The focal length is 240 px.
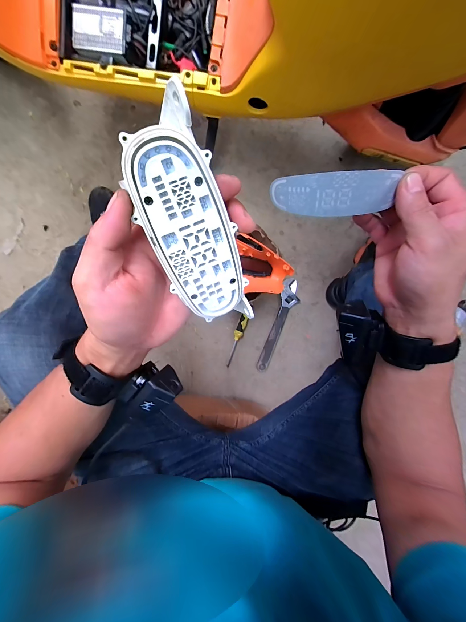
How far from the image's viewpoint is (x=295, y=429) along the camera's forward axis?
41.7 cm

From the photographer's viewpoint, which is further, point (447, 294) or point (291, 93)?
point (291, 93)

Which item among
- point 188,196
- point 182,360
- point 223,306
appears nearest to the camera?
point 188,196

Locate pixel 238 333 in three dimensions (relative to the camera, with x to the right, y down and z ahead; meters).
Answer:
(0.016, 0.068, 0.738)

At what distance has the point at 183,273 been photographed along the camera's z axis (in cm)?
16.8

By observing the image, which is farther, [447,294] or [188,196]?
[447,294]

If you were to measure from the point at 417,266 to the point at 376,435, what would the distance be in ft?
0.706

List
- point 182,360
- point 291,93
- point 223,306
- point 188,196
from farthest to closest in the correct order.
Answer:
point 182,360 > point 291,93 > point 223,306 > point 188,196

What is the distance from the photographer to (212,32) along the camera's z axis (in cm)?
45.0

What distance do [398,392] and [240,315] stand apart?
0.512m

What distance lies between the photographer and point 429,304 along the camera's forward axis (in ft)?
0.660

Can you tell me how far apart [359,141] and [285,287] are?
38.9 centimetres

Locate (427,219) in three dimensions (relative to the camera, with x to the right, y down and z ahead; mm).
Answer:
(153, -72, 190)

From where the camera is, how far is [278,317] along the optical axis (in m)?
0.766

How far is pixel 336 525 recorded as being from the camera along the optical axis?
0.524 meters

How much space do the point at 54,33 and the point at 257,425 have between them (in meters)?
0.830

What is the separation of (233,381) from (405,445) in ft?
1.778

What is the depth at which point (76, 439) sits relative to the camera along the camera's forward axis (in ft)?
0.811

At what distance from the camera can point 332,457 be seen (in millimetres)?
370

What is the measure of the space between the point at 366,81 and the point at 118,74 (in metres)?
0.460

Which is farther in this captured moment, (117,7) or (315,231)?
(315,231)

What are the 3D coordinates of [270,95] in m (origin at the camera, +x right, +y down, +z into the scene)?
(0.073, -0.416, 0.468)

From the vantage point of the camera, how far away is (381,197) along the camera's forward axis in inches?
8.41
